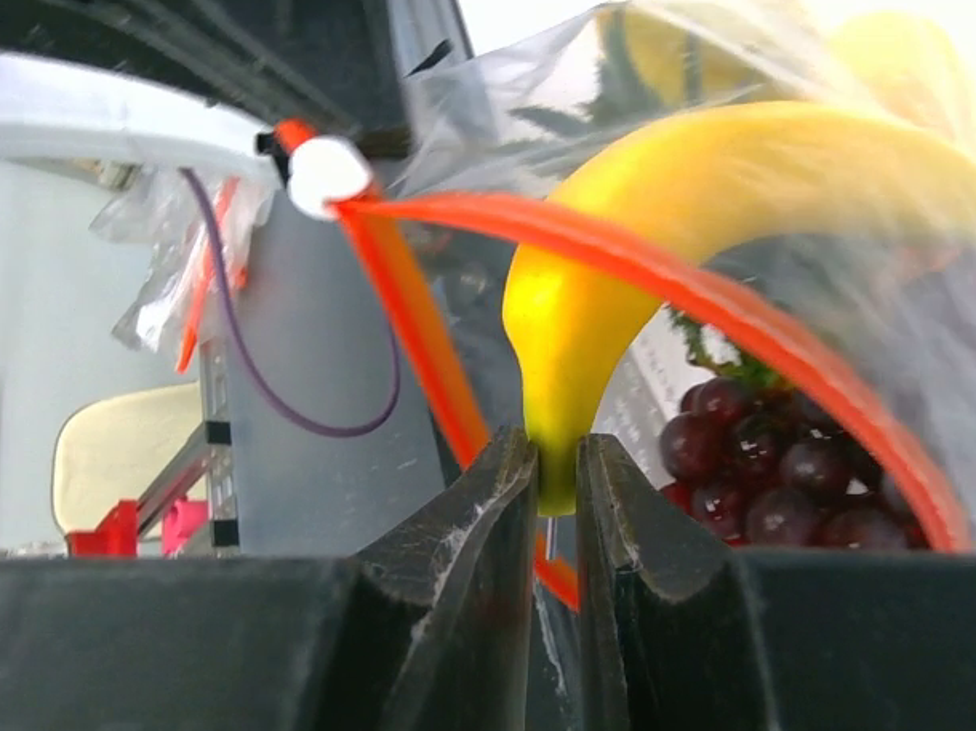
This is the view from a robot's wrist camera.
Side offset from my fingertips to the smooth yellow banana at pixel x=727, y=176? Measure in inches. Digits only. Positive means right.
+1.4
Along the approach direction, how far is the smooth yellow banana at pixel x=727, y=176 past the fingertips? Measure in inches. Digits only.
1.6
